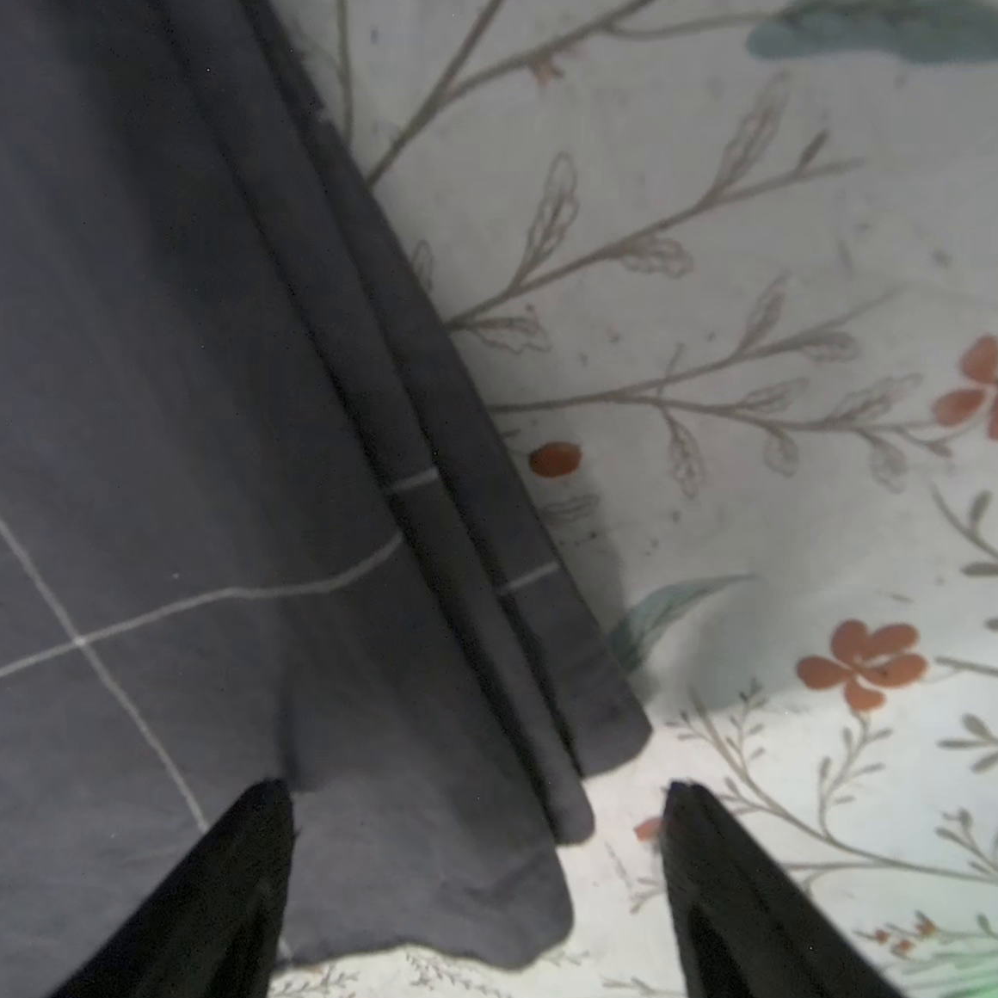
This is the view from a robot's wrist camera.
<question>Compute the left/right, up/down and forward/back components of the move to the dark grid-lined cloth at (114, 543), in the hand frame. Round it. Spell it out.</question>
<answer>left by six centimetres, up by four centimetres, forward by one centimetre</answer>
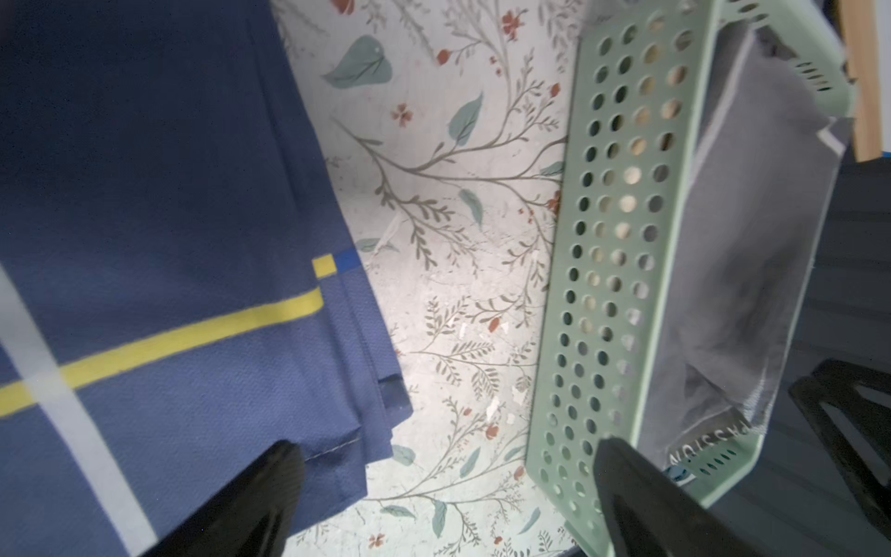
<question>Compute the left/right, up/down and forward/back components of the move to the mint-green basket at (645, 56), in the hand frame. Round it. Spell it out.</question>
<answer>right by eleven centimetres, up by eleven centimetres, forward by fourteen centimetres</answer>
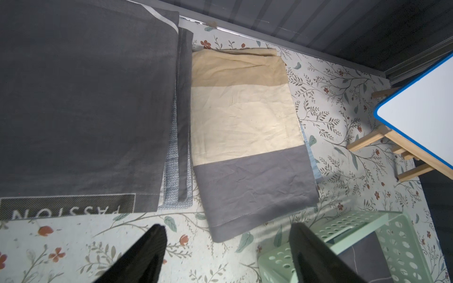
<question>Compute the left/right, up/down and forward/back components of the move to the mint-green basket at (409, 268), in the hand frame. Round it. Spell it out.</question>
<answer>right by thirty-one centimetres, down by twenty-two centimetres, forward by nine centimetres</answer>
